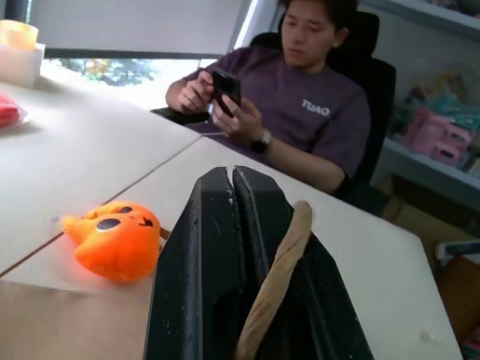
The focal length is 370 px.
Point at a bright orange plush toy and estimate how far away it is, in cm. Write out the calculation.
Pixel: (116, 235)
Edges: (76, 256), (159, 229)
Apparent size = sqrt((159 - 76)^2 + (256 - 229)^2) = 87 px
Physical size ≈ 7.3 cm
Distance from the camera = focal length * physical size / apparent size = 370 * 7.3 / 87 = 31.0 cm
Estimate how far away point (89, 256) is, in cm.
28.2
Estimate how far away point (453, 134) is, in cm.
133.6
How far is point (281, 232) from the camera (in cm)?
6.5
